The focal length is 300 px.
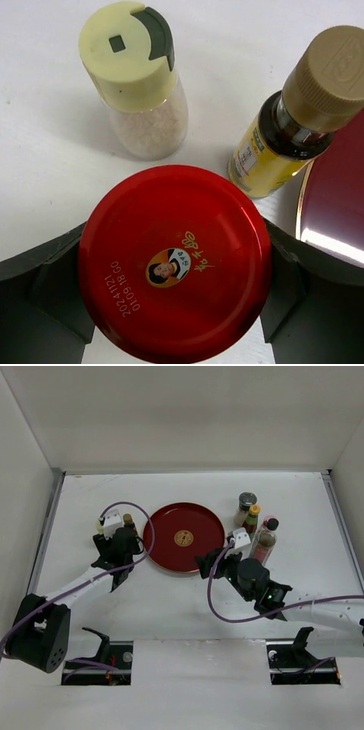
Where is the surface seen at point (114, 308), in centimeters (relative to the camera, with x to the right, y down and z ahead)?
(-2.1, 3.9, 9.2)

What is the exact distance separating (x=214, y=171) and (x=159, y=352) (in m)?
0.17

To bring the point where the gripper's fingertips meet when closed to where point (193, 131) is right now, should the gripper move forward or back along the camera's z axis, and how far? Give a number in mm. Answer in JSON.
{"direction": "forward", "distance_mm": 102}

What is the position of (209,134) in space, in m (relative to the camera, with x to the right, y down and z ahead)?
(0.023, -0.040, 0.250)

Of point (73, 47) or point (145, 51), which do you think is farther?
point (73, 47)

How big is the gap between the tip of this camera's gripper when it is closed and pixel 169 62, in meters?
0.08

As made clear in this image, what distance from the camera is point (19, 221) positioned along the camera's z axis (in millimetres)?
238

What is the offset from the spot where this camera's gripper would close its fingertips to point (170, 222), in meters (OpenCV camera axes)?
(-0.002, -0.005, -0.051)

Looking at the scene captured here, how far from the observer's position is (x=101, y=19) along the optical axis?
0.15 m

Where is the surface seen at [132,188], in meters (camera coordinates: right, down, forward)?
(-0.017, 0.002, 0.100)

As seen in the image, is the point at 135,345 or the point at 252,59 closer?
the point at 135,345

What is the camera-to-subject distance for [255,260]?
0.10 meters

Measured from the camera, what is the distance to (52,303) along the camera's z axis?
8.6 cm

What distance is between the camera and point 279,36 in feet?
0.88

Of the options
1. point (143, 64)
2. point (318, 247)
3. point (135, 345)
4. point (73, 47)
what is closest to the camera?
point (135, 345)

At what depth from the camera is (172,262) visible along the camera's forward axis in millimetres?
96

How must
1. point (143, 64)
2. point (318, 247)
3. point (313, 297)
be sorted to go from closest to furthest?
point (313, 297) → point (143, 64) → point (318, 247)

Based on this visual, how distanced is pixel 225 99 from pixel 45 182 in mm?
166

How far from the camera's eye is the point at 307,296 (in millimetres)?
72

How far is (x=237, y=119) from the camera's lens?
0.25 meters

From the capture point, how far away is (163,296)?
0.09 metres

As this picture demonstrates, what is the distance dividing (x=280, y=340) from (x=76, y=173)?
20.2 cm

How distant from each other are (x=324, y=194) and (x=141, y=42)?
0.586 feet

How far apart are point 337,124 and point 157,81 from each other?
0.09 meters

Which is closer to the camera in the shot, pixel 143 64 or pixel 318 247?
pixel 143 64

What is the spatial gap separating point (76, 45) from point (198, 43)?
0.11 meters

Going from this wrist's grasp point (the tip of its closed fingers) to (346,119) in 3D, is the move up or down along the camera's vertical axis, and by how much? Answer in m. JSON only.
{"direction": "up", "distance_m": 0.041}
